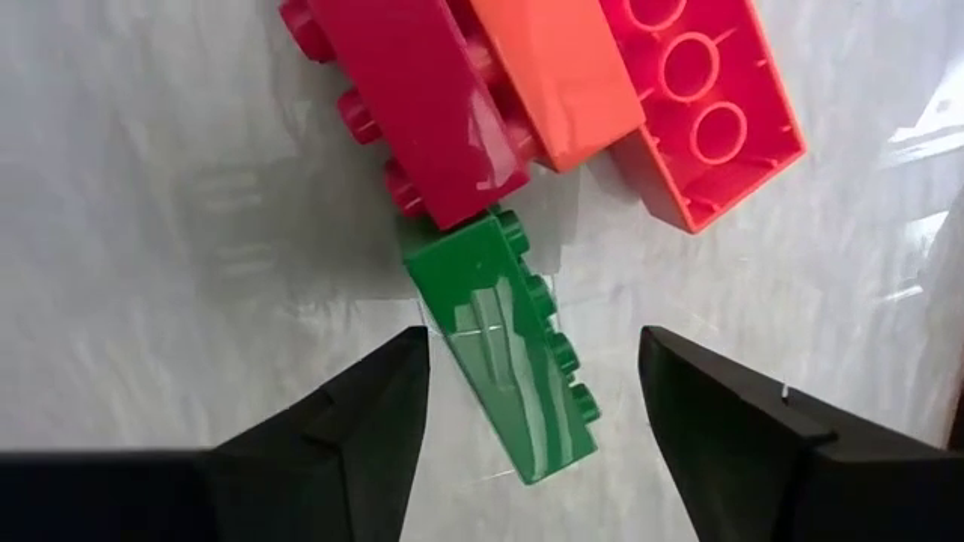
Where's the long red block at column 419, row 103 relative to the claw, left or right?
left
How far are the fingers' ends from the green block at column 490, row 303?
Estimated at 0.7 inches.
